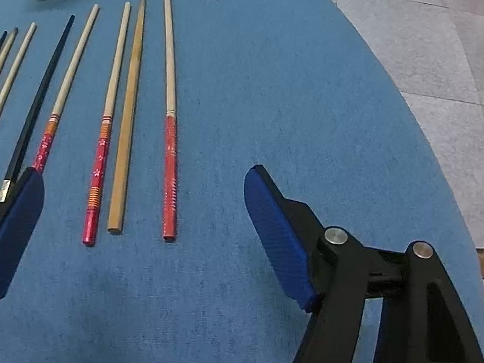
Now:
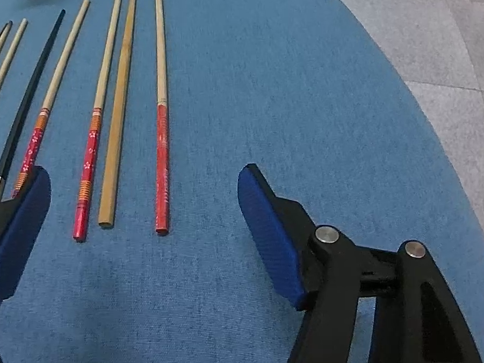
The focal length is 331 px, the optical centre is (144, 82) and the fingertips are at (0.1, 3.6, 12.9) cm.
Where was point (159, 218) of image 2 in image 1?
[166, 225]
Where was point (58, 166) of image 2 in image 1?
[68, 172]
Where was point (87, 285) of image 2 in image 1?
[96, 288]
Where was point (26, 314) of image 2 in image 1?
[35, 316]
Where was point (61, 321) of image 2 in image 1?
[69, 323]
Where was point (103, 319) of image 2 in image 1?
[111, 321]
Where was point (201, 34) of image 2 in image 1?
[210, 46]
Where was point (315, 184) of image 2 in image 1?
[318, 197]
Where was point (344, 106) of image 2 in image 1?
[348, 121]
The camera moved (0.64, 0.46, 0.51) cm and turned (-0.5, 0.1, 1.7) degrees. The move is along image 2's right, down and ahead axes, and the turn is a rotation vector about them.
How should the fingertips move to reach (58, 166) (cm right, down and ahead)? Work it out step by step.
Match in image 1: (68, 172)
Lens distortion: small
With the camera's turn undone = (68, 172) rotated by (0.5, -0.1, -1.7) degrees = (70, 171)
Disparity in x = 70 - 58 = 12 px
Pixels from centre = 70 - 144 = -74 px
Depth = (focal length · move right - pixels from centre · move ahead) / disparity = (331 · 0.64 - (-74) · 0.51) / 12 = (211.84 - (-37.74)) / 12 = 249.58 / 12 = 20.8 cm
Right of the camera ≈ -5.6 cm
Down from the camera ≈ 5.5 cm
Offset = (right, down, depth) - fingertips = (-5.6, 5.5, 20.8) - (0.1, 3.6, 12.9) = (-5.7, 1.9, 7.9) cm
Would the fingertips close on that exact spot? no
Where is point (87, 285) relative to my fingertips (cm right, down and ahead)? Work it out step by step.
Match in image 1: (96, 288)
Lens distortion: too large to triangulate
Depth ≈ 14.1 cm
Right of the camera ≈ -2.8 cm
Down from the camera ≈ 10.1 cm
Offset = (right, down, depth) - fingertips = (-2.8, 10.1, 14.1) - (0.1, 3.6, 12.9) = (-2.9, 6.5, 1.2) cm
Would the fingertips close on that exact spot? no
